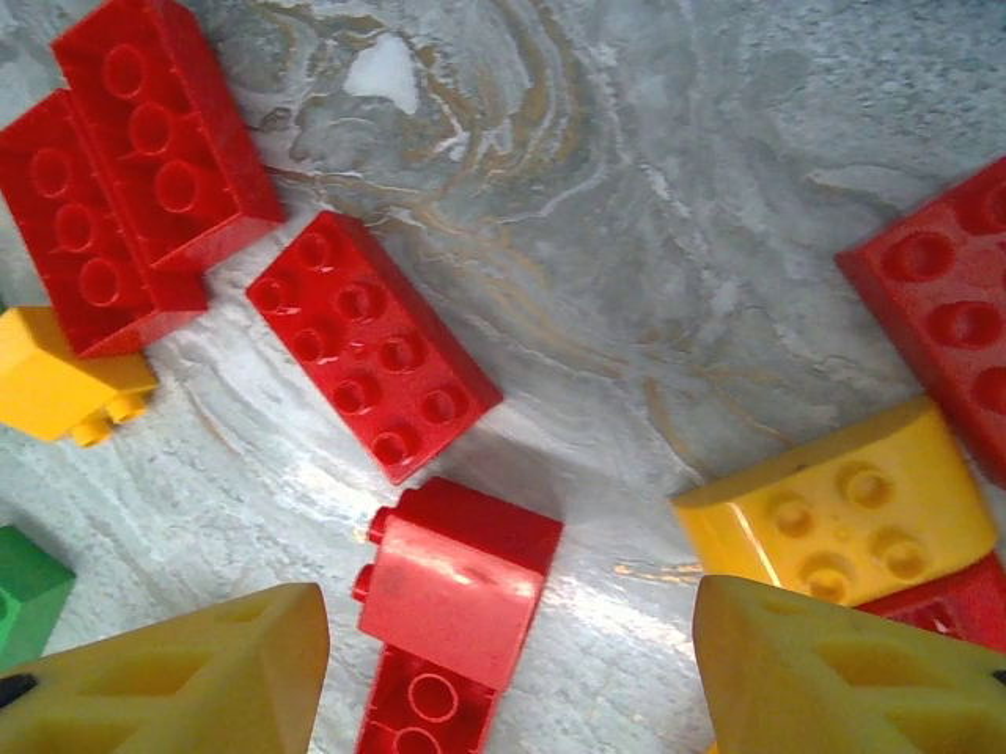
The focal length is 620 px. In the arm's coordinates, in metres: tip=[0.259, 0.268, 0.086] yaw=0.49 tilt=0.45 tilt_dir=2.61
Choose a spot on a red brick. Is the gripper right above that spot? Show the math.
Red brick: at (458, 581)
Spot straight below the gripper: (575, 494)
Gap right in the picture ≈ -0.022 m
Gap up in the picture ≈ -0.013 m
Picture right, in the arm's axes = (cos(yaw), sin(yaw)) = (cos(0.49), sin(0.49)) = (0.882, 0.471)
Picture up, in the arm's axes = (-sin(yaw), cos(yaw)) = (-0.471, 0.882)
Move = gap right * picture right + gap up * picture up = -0.022 * (0.882, 0.471) + (-0.013) * (-0.471, 0.882) = (-0.013, -0.022) m
Target = tip + move = (0.259, 0.268) + (-0.013, -0.022) = (0.246, 0.246) m
Distance to move = sqrt((-0.013)^2 + (-0.022)^2) = 0.026 m
Lined up (within 0.02 m)? 0.026 >= 0.02, so no
